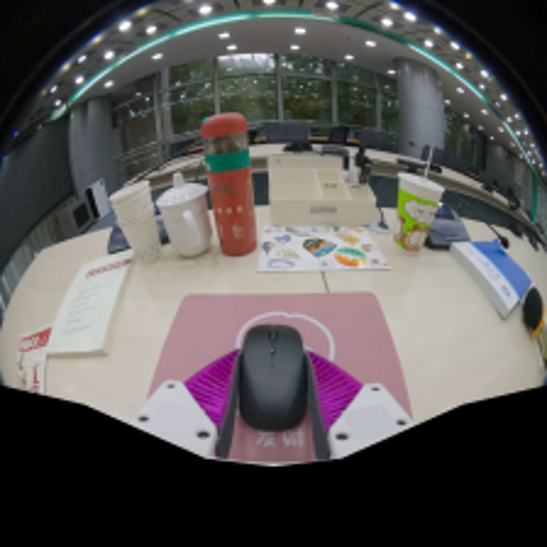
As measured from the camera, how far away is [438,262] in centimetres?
31.4

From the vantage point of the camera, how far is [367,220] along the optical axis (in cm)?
41.0

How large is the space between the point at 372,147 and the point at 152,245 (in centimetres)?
325.3

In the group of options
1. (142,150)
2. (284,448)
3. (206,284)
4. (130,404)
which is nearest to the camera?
(284,448)

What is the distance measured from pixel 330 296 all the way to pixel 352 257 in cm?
10.2

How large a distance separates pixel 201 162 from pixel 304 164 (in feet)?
3.774

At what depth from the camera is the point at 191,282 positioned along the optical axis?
30.6 cm

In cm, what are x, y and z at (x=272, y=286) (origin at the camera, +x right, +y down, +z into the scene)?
(-0.2, 1.9, 28.9)

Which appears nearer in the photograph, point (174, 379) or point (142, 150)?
point (174, 379)

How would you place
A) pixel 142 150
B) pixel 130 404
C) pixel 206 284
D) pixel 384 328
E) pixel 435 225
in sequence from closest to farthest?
pixel 130 404 → pixel 384 328 → pixel 206 284 → pixel 435 225 → pixel 142 150

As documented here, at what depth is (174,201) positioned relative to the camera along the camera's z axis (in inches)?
11.04

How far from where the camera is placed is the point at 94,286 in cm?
28.8

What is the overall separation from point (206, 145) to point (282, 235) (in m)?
0.214

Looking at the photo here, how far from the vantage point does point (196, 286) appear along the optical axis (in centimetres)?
29.6

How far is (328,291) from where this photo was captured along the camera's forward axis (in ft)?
0.910

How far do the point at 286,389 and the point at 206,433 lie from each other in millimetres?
79

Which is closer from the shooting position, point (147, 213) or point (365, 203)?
point (147, 213)

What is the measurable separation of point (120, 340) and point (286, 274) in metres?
0.254

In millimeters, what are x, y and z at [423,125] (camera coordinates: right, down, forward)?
(2584, -2536, 2228)

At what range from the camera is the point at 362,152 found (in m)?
0.376

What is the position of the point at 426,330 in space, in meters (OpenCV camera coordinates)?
(0.191, 0.073, 0.210)

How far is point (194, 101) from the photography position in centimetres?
324.9

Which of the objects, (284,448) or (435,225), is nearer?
(284,448)
